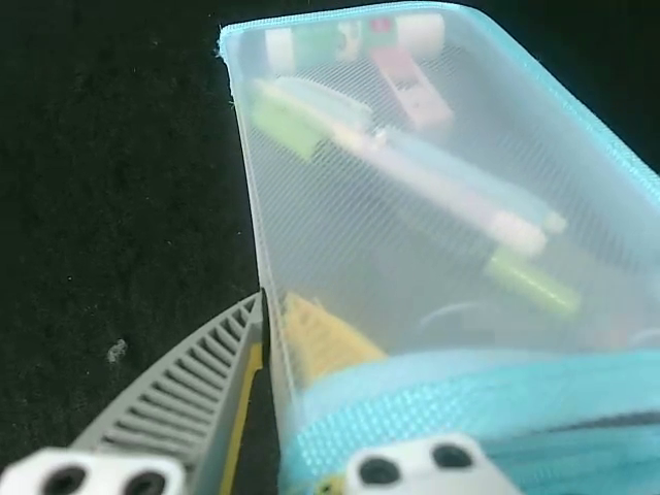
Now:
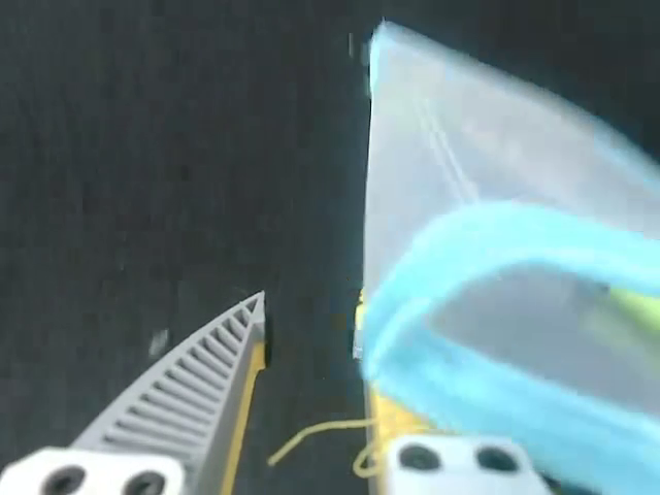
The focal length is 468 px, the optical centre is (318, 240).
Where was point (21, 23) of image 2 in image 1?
out of view
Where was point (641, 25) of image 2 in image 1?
out of view
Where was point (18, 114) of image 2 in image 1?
out of view
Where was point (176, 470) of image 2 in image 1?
on the gripper
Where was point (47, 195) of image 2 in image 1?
out of view
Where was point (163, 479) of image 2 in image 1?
on the gripper
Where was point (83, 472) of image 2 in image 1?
on the gripper
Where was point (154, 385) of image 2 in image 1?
on the gripper
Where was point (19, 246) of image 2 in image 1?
out of view
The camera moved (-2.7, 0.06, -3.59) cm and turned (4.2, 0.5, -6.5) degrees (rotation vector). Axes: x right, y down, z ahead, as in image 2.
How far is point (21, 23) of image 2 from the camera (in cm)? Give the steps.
In image 1: out of view, so can't triangulate
Depth ≈ 24.6 cm
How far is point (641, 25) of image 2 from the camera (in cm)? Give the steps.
In image 1: out of view, so can't triangulate
Depth ≈ 24.8 cm
